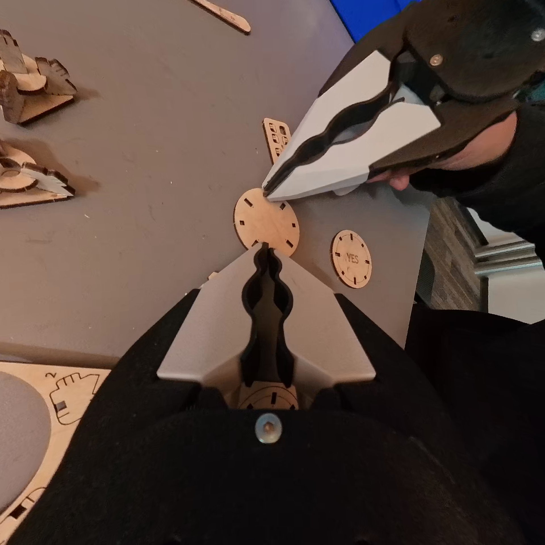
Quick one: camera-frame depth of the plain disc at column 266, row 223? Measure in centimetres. Estimated at 16 cm.
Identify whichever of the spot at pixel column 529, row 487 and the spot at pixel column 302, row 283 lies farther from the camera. The spot at pixel column 529, row 487 is deeper.
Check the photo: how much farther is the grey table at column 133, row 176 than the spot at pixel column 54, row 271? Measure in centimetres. The gap is 2 cm.
